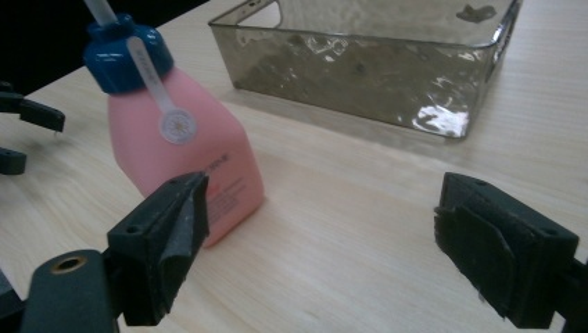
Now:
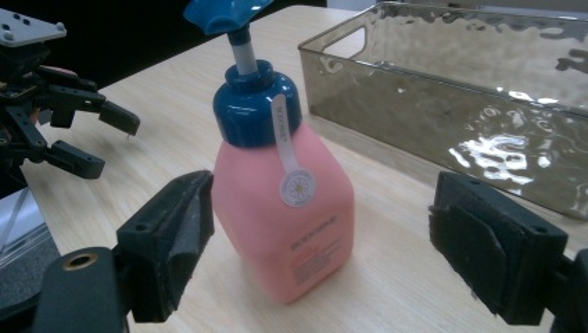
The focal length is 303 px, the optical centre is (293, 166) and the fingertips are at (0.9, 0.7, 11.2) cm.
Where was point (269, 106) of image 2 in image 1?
[128, 48]
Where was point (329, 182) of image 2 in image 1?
[211, 120]
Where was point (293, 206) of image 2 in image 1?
[176, 143]
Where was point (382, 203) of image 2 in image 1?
[296, 153]
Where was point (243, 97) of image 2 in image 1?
[106, 45]
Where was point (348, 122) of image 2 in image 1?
[267, 90]
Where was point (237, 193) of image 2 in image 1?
[126, 139]
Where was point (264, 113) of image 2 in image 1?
[127, 57]
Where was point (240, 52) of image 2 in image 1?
[96, 4]
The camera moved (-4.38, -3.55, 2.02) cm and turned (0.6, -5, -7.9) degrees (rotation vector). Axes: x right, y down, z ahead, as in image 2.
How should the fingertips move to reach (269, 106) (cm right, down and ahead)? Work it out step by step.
Same point in image 1: (128, 48)
Lens distortion: small
With the camera's turn undone = (128, 48) rotated by (-0.6, 5, 7.9) degrees = (178, 37)
Parallax in x = 178 - 269 = -91 px
Pixels from centre = 178 - 293 = -115 px
Depth = (focal length · move right - pixels from centre · move ahead) / parallax = (303 · (-4.38) - (-115) · 2.02) / (-91) = (-1327.14 - (-232.3)) / (-91) = -1094.84 / (-91) = 12.0 cm
Right of the camera = (x - centre x) · depth / focal length = (269 - 293) · 12.0 / 303 = -1.0 cm
Down from the camera = (y - centre y) · depth / focal length = (106 - 166) · 12.0 / 303 = -2.4 cm
Offset = (right, down, depth) - fingertips = (-1.0, -2.4, 12.0) - (0.9, 0.7, 11.2) = (-1.9, -3.1, 0.8) cm
Between the fingers? no
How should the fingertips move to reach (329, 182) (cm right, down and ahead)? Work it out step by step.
Same point in image 1: (211, 120)
Lens distortion: small
With the camera's turn undone = (211, 120) rotated by (-0.6, 5, 7.9) degrees = (246, 115)
Parallax in x = 246 - 329 = -83 px
Pixels from centre = 246 - 293 = -47 px
Depth = (focal length · move right - pixels from centre · move ahead) / parallax = (303 · (-4.38) - (-47) · 2.02) / (-83) = (-1327.14 - (-94.94)) / (-83) = -1232.2 / (-83) = 14.8 cm
Right of the camera = (x - centre x) · depth / focal length = (329 - 293) · 14.8 / 303 = 1.8 cm
Down from the camera = (y - centre y) · depth / focal length = (182 - 166) · 14.8 / 303 = 0.8 cm
Offset = (right, down, depth) - fingertips = (1.8, 0.8, 14.8) - (0.9, 0.7, 11.2) = (0.9, 0.1, 3.6) cm
Between the fingers? no
